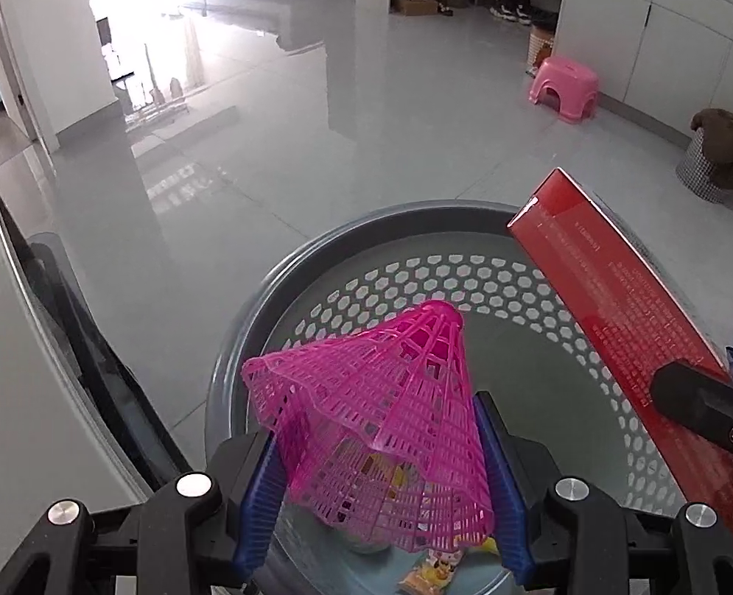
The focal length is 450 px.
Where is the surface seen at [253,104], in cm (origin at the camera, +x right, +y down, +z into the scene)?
(-53.2, -89.1, 191.5)

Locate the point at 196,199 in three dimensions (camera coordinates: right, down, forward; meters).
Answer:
(-0.588, -0.335, 1.455)

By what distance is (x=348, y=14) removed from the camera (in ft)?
9.420

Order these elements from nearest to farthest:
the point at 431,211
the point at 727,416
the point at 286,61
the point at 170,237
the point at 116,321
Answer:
the point at 727,416 < the point at 431,211 < the point at 116,321 < the point at 170,237 < the point at 286,61

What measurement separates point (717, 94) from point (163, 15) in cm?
431.3

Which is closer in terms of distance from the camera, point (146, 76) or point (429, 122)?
point (429, 122)

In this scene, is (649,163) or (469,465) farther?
(649,163)

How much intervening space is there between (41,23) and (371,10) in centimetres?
240.5

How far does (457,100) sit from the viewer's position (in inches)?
75.21

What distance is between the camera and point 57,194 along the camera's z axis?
152.2cm

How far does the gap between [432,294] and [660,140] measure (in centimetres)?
216.5

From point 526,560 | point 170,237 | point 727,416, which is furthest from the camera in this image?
point 170,237

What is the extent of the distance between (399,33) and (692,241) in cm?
219.6

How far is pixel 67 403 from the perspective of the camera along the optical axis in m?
0.160

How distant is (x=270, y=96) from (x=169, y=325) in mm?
1327

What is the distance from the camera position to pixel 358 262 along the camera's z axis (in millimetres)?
255

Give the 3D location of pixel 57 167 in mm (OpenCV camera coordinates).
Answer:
(-1421, -581, 1652)

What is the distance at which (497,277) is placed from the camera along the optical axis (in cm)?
29.1

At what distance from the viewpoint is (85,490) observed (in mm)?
138

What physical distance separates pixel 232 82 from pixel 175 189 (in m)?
0.954

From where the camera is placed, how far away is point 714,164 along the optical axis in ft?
4.474

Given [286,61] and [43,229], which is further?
[286,61]

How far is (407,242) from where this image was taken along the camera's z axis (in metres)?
0.266
